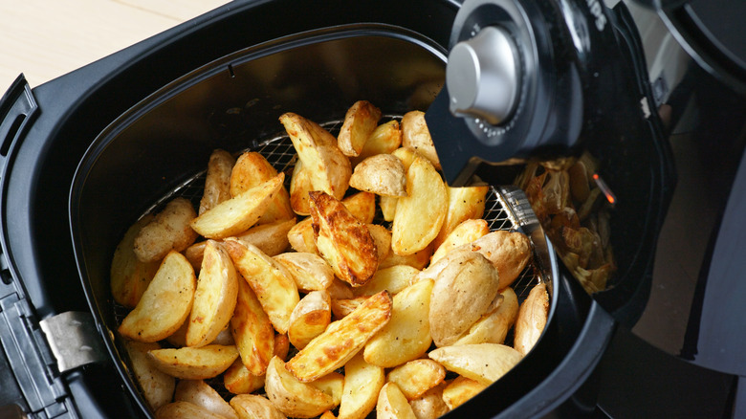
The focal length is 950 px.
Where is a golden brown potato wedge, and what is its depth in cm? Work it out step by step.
Location: (341, 340)
Endpoints: (296, 376), (390, 300)
Apparent size = sqrt((390 - 296)^2 + (376 - 300)^2) = 121 px
Real size ≈ 7.2 cm
Depth = focal length * real size / apparent size = 950 * 7.2 / 121 = 56.5 cm
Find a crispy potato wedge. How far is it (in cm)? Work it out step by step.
Location: (212, 297)
Endpoints: (202, 345), (222, 246)
Apparent size = sqrt((222 - 202)^2 + (345 - 246)^2) = 101 px
Real size ≈ 6.3 cm
Depth = focal length * real size / apparent size = 950 * 6.3 / 101 = 59.3 cm
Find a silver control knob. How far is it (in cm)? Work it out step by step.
Location: (484, 76)
Endpoints: (479, 117), (491, 26)
Apparent size = sqrt((491 - 479)^2 + (117 - 26)^2) = 92 px
Real size ≈ 4.1 cm
Depth = focal length * real size / apparent size = 950 * 4.1 / 92 = 42.3 cm
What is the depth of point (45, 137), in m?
0.58
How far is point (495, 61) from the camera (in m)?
0.42
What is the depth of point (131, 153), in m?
0.62
